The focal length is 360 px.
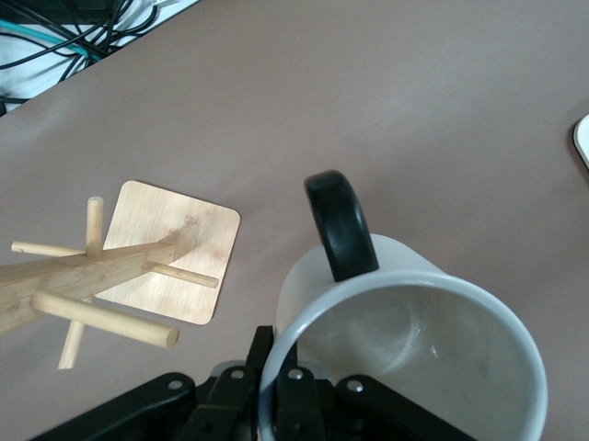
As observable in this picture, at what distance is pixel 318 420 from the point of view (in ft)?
0.292

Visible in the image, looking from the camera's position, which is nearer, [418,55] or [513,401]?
[513,401]

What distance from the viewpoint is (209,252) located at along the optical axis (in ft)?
1.577

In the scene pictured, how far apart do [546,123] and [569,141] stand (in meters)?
0.047

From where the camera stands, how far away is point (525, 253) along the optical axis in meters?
0.534

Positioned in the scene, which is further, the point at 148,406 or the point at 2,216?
the point at 2,216

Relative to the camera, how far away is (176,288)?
0.476 m

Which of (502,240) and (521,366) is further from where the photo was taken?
(502,240)

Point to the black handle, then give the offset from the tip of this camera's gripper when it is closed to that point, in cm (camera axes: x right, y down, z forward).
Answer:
(340, 225), offset (2.5, -6.2, -4.5)

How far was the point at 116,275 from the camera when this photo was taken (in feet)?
0.931

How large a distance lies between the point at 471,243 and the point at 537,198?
4.92 inches

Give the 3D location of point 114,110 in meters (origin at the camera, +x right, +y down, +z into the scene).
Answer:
(-0.247, -0.153, 0.477)

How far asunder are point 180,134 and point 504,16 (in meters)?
0.511

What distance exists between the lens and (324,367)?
0.135 metres

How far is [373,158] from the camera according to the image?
0.511 meters

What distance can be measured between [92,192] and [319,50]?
1.215ft

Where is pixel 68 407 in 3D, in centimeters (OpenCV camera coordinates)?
(-30.4, 24.4, 47.0)

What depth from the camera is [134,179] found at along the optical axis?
1.574 ft
